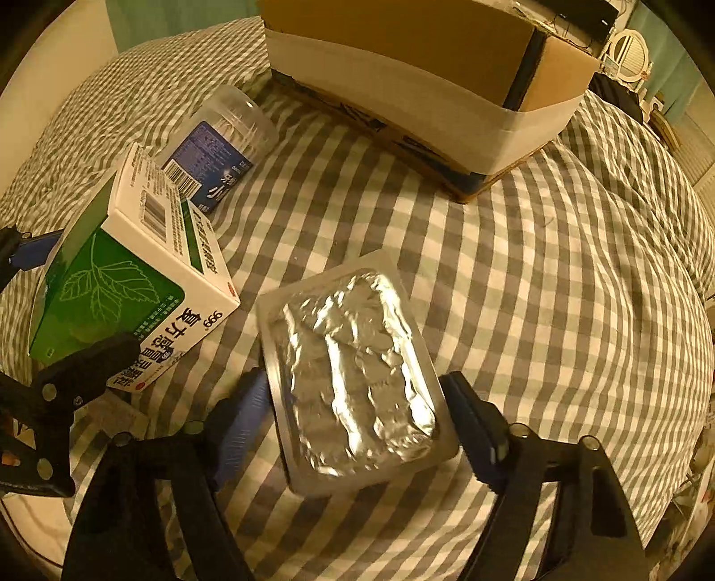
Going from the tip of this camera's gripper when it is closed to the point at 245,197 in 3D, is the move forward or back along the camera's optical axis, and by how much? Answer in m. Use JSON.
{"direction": "forward", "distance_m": 0.026}

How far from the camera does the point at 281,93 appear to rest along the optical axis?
19.2 centimetres

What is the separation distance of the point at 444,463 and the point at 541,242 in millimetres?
129

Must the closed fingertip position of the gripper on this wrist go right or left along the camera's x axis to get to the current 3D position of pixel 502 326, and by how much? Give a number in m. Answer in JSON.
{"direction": "right", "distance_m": 0.068}

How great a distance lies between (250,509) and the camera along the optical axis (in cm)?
8.8

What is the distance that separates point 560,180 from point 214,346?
0.271m

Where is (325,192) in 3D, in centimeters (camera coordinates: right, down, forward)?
(-1.8, -6.0, 14.6)

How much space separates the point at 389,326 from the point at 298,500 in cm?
8.4

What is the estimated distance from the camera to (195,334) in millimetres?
116

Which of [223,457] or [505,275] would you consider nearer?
[223,457]

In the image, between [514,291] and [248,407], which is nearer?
[248,407]

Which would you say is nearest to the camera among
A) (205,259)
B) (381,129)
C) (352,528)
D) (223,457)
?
(223,457)

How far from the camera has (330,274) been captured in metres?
0.129

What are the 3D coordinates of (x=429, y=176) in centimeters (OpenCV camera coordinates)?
(4.2, -7.1, 14.4)

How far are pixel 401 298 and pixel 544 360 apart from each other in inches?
3.28

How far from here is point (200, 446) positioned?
0.066 metres

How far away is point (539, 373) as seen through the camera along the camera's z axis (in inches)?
4.47

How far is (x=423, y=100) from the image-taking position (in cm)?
10.7

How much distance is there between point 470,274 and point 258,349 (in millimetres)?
105

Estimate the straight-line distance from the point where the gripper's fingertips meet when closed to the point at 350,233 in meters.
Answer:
0.070

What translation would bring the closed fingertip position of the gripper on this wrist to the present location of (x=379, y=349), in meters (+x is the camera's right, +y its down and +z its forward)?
(0.008, -0.016, -0.018)

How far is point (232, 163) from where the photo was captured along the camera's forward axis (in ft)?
0.488

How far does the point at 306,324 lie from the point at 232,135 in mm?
124

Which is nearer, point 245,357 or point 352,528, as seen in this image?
point 352,528

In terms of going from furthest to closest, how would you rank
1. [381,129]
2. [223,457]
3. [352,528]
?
[381,129]
[352,528]
[223,457]

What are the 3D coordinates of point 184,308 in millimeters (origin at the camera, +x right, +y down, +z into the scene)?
(-73, 4, 100)

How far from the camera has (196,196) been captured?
0.482 feet
